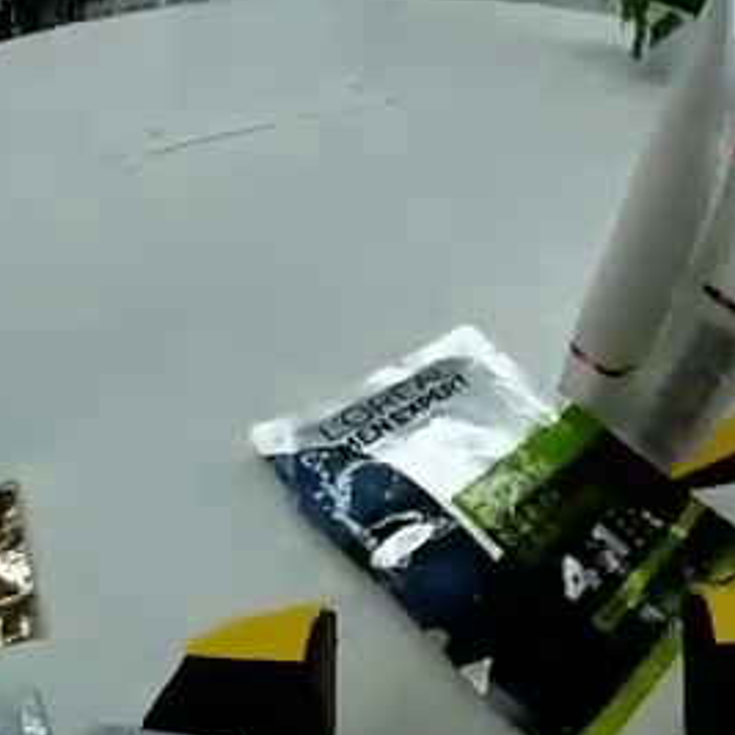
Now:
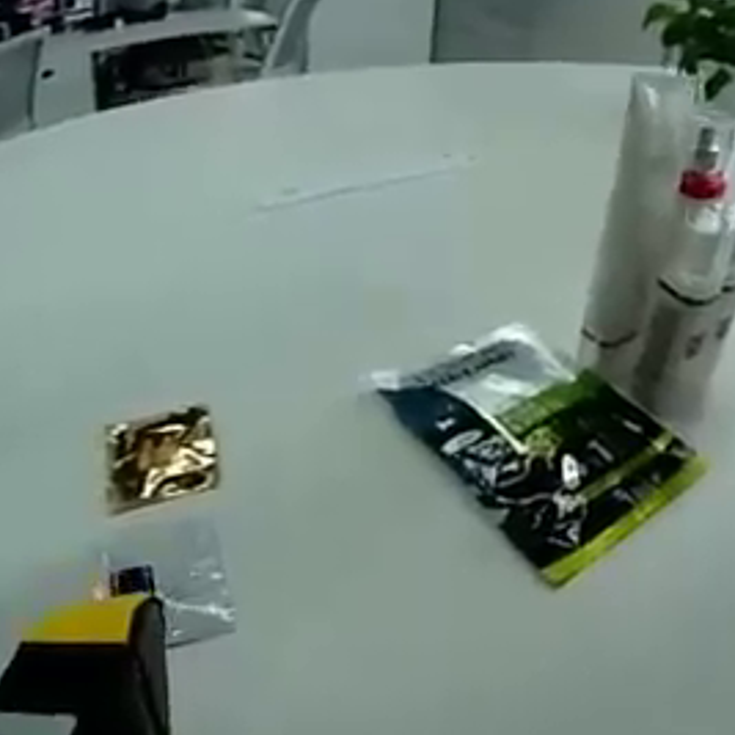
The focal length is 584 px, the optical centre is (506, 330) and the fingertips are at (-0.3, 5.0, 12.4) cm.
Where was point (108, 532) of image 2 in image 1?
out of view
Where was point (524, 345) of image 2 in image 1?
[479, 366]
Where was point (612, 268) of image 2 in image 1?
[631, 265]
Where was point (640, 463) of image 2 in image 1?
[666, 556]
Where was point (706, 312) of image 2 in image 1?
out of view
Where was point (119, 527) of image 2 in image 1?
out of view
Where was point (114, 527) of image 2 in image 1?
out of view
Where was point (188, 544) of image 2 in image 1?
[5, 732]
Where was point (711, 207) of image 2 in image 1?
out of view
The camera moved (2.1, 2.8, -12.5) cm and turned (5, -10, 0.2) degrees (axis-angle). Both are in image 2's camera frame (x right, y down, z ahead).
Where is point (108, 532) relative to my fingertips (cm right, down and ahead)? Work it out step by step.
In image 1: out of view, so can't triangulate
Depth ≈ 22.2 cm
Right of the camera ≈ -19.3 cm
Down from the camera ≈ 9.8 cm
From the fingertips = (right, down, depth) - fingertips = (-19.3, 9.8, 22.2) - (-0.3, 5.0, 12.4) = (-19.0, 4.8, 9.8) cm
Would closing now pinch that exact spot? no
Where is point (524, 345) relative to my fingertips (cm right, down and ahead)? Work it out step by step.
In image 1: (479, 366)
Lens distortion: small
Corrected for the turn = (479, 366) rotated by (-5, 10, -0.2) degrees = (582, 418)
Shift in y = 418 - 345 = 73 px
Pixels from centre = 418 - 330 = 88 px
Depth = (focal length * move down - pixels from centre * move ahead) / shift = (584 * 2.8 - 88 * (-12.5)) / 73 = (1635.2 - (-1100)) / 73 = 2735.2 / 73 = 37.5 cm
Right of the camera = (x - centre x) * depth / focal length = (524 - 506) * 37.5 / 584 = 1.2 cm
Down from the camera = (y - centre y) * depth / focal length = (345 - 330) * 37.5 / 584 = 1.0 cm
From the fingertips = (right, down, depth) - fingertips = (1.2, 1.0, 37.5) - (-0.3, 5.0, 12.4) = (1.5, -4.0, 25.1) cm
Would closing now pinch that exact spot? no
